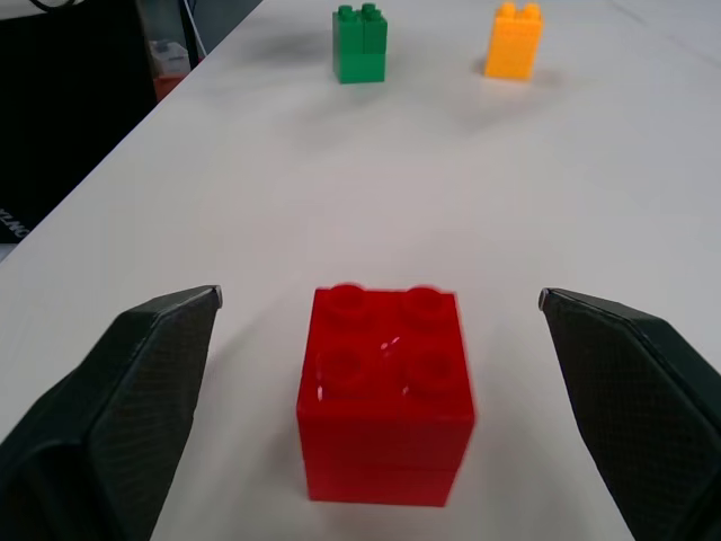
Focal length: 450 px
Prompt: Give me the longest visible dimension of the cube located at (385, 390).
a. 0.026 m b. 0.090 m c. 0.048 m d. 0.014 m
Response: c

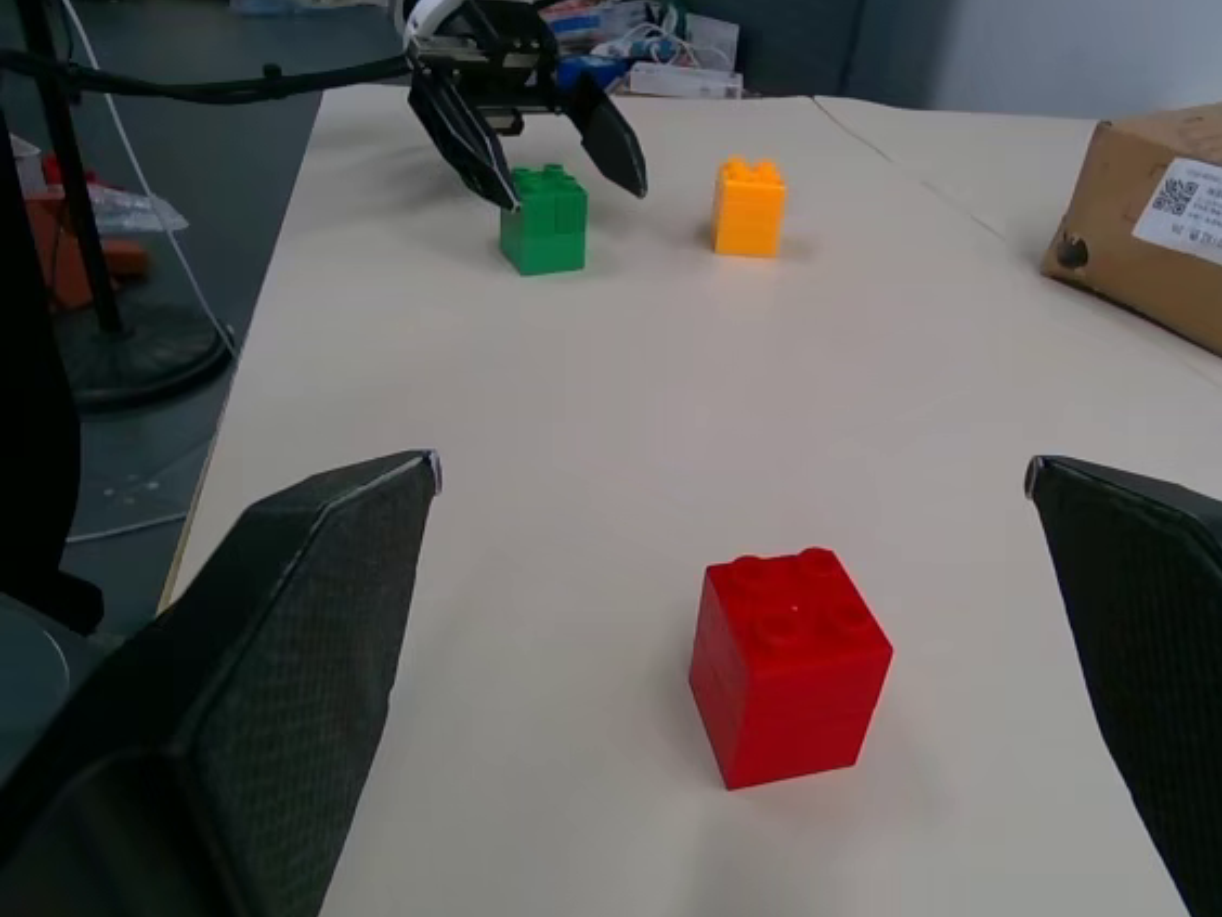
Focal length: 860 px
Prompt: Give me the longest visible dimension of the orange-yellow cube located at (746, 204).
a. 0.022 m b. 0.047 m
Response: b

